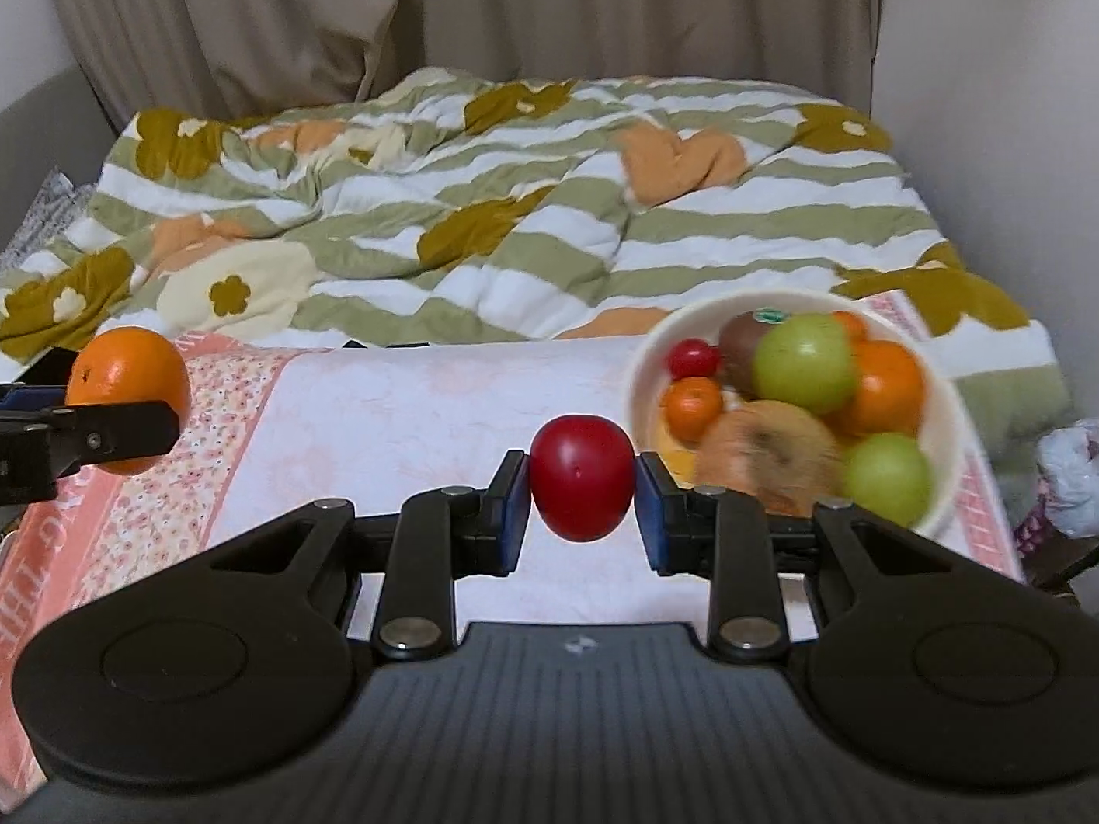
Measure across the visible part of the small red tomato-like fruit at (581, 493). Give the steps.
Real span ≈ 3.1 cm
Edges: (581, 415), (581, 541)
Span in the image = 541 − 415 = 126 px
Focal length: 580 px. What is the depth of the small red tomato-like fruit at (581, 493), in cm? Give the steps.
Depth = focal length × real span / span in the image = 580 × 3.1 / 126 = 14.3 cm
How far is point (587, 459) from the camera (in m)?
0.13
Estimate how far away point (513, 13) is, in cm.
125.2
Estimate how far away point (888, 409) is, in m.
0.28
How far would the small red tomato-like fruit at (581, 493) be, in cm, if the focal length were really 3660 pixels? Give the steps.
Depth = focal length × real span / span in the image = 3660 × 3.1 / 126 = 90.0 cm
